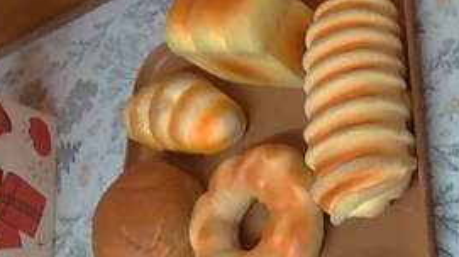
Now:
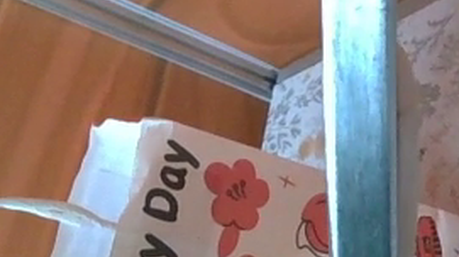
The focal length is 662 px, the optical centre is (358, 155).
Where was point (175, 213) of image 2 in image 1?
out of view
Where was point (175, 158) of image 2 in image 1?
out of view
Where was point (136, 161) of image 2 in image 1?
out of view
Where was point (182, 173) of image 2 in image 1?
out of view
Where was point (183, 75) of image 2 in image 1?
out of view
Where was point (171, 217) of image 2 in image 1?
out of view
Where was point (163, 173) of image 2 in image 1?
out of view
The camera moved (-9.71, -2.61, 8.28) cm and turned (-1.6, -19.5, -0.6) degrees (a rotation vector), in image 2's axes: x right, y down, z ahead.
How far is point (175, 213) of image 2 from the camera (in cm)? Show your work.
Same point in image 1: out of view, so can't triangulate
Depth by eye ≈ 33.7 cm
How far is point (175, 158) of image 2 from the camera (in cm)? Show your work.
Same point in image 1: out of view, so can't triangulate
Depth by eye ≈ 34.2 cm
